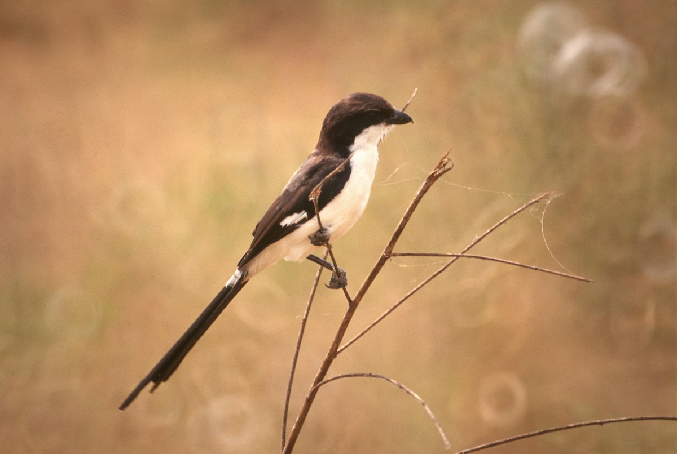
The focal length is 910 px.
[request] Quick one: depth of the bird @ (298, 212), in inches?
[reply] approximately 17.0 inches
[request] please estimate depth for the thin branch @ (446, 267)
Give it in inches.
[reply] approximately 15.4 inches
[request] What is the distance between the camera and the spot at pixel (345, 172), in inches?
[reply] approximately 17.2 inches
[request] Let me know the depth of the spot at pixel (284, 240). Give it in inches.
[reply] approximately 17.4 inches
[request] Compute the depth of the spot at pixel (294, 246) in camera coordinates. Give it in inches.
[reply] approximately 17.5 inches
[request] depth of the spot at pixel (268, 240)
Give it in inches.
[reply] approximately 17.0 inches
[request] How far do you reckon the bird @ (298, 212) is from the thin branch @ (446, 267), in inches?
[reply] approximately 3.2 inches
